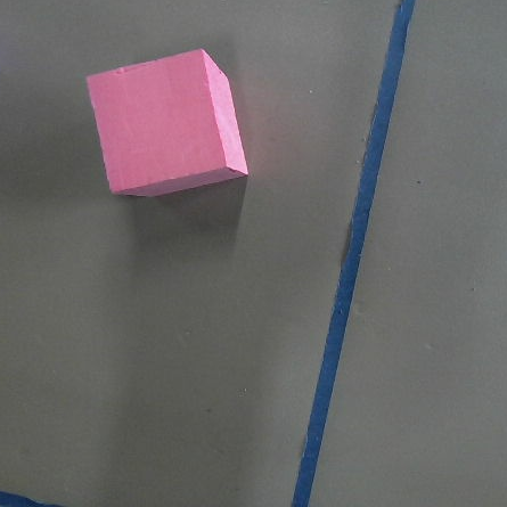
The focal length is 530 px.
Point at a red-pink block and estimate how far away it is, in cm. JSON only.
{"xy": [164, 111], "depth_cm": 26.4}
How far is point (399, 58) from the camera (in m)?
0.317
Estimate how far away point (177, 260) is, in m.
0.328
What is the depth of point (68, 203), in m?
0.330
